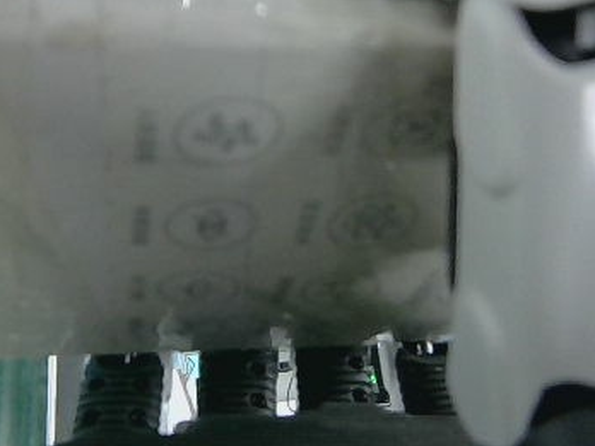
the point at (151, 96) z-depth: 89 mm
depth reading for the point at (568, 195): 81 mm
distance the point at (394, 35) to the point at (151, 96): 28 mm
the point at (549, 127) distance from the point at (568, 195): 7 mm
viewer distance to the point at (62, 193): 102 mm
